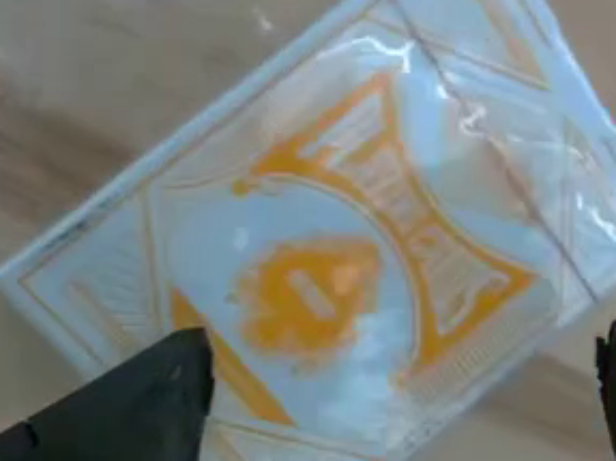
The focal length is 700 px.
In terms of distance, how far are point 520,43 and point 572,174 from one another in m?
0.023

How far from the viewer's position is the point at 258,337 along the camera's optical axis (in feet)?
0.385

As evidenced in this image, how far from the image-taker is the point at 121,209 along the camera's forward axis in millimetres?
115

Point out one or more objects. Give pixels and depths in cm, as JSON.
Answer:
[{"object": "orange-printed card deck", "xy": [333, 275], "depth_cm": 11.6}]

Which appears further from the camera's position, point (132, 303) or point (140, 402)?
point (132, 303)

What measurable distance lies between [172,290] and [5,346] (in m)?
0.030

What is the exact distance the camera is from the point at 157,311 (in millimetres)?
117

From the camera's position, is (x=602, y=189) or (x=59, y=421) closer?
(x=59, y=421)

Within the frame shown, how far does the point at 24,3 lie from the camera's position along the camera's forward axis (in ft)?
0.361

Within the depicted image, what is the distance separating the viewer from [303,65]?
11.2cm

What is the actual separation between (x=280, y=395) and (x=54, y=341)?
3.9 cm

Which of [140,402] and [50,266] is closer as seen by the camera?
[140,402]

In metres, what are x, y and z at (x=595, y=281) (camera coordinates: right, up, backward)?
(0.050, -0.009, -0.119)

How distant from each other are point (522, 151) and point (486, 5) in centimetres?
2.4

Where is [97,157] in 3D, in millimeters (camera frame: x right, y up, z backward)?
(-34, 12, -116)

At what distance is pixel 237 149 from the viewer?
0.114m

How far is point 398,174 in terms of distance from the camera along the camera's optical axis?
0.373 ft

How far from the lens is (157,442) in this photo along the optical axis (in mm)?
85
